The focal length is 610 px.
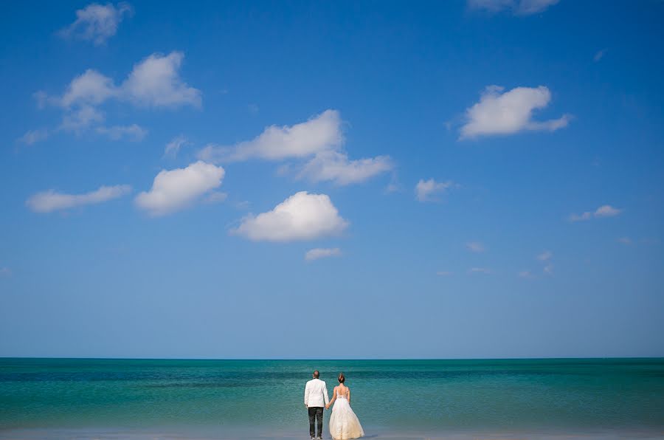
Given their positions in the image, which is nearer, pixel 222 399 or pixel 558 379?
pixel 222 399

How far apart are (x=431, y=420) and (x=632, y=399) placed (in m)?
16.6

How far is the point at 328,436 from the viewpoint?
59.1 ft

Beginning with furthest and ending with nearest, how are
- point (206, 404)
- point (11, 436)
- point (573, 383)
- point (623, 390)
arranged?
1. point (573, 383)
2. point (623, 390)
3. point (206, 404)
4. point (11, 436)

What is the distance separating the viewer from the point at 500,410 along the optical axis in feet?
92.1

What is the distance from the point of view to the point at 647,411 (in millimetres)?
27219

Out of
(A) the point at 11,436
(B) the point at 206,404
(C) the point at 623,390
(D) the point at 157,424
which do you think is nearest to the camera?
(A) the point at 11,436

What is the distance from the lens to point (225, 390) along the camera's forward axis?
4494cm

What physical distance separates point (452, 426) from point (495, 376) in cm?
5722

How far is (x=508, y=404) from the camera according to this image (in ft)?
102

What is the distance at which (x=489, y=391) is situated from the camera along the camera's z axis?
4266cm

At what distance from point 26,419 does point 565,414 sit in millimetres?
22391

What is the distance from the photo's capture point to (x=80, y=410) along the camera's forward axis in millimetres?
29062

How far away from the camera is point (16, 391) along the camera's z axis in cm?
4325

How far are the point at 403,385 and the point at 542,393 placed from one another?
571 inches

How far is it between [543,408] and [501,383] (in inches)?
1079

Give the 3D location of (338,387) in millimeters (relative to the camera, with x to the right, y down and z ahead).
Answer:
(171, 4564, 16469)

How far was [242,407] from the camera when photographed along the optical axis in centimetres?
3031

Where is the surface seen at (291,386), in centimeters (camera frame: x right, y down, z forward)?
(-339, 1404, 5112)

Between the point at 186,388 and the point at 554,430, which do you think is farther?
the point at 186,388

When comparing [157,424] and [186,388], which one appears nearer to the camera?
[157,424]

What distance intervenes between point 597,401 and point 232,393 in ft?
75.2

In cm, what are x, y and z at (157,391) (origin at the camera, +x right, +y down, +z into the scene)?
(-1269, 1247, 4403)
